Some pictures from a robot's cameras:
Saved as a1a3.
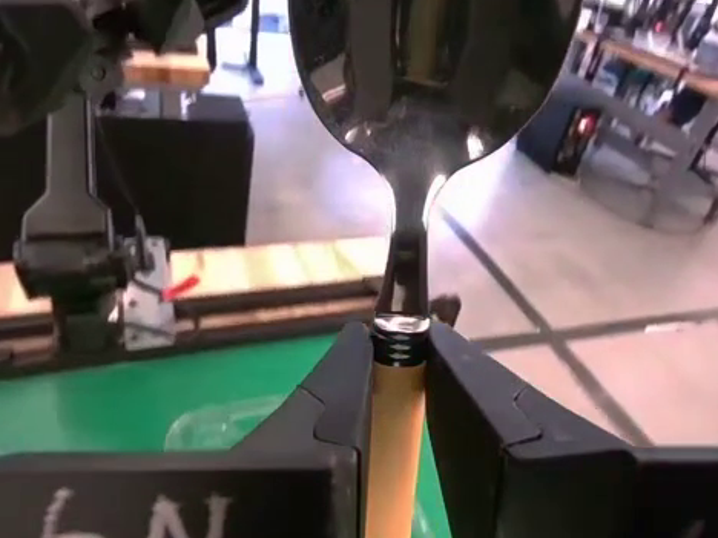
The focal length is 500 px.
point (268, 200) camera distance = 249.4 centimeters
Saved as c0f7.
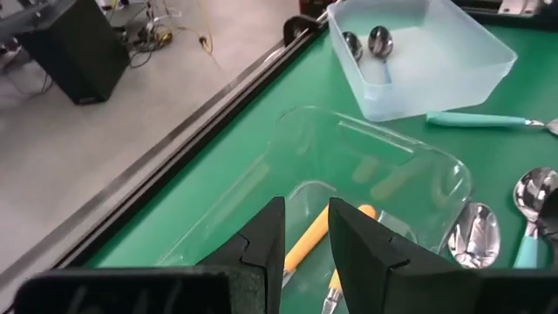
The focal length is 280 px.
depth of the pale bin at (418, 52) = 47.4 centimeters
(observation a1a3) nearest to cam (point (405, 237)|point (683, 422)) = Point (405, 237)
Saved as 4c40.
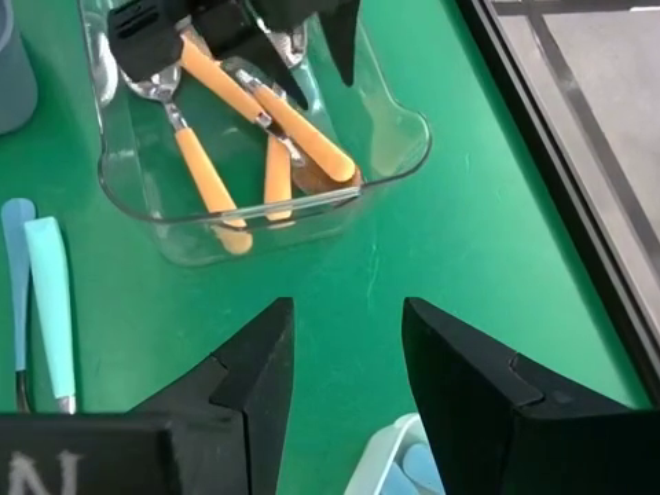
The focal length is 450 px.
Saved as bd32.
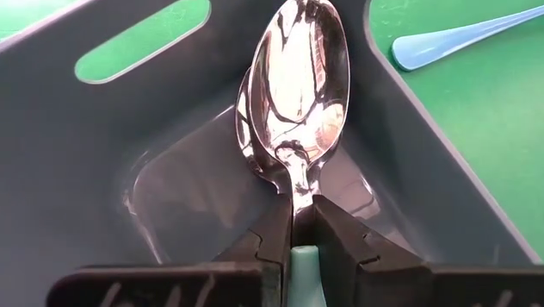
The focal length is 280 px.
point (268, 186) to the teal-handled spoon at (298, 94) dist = 5.0 centimeters
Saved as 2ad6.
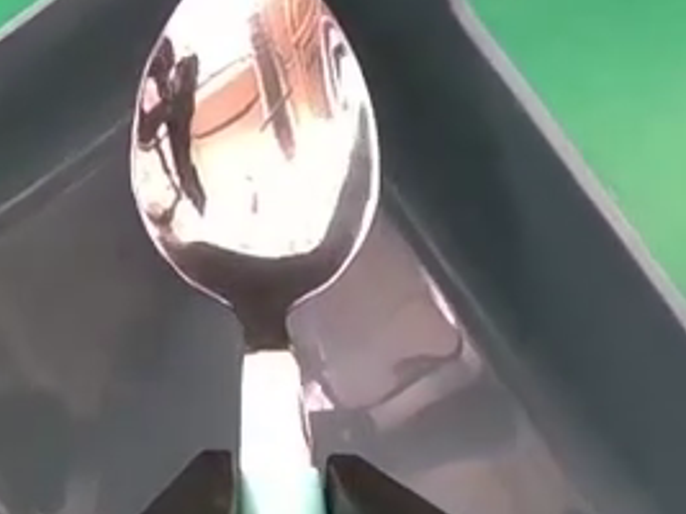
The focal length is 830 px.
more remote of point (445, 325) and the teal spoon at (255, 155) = Point (445, 325)
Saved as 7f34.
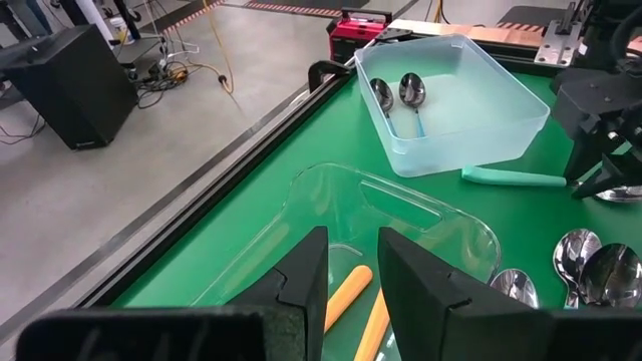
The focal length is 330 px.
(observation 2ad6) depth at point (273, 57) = 13.2 centimeters
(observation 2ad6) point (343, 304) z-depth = 19.2 centimeters
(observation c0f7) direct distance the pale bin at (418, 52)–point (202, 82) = 185.8 centimeters
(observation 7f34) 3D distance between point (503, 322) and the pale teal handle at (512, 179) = 38.3 centimeters
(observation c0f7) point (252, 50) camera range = 227.8 centimeters
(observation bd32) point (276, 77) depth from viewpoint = 10.7 centimeters
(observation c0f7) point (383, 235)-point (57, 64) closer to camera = Point (383, 235)
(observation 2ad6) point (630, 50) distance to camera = 21.8 centimeters
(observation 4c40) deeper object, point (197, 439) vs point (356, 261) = Point (356, 261)
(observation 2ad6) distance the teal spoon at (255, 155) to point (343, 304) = 7.1 centimeters
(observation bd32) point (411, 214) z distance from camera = 13.3 centimeters
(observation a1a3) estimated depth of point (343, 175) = 285.5 centimeters
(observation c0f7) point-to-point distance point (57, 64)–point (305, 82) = 215.7 centimeters
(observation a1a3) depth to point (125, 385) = 49.0 centimeters
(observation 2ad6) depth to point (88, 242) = 17.9 centimeters
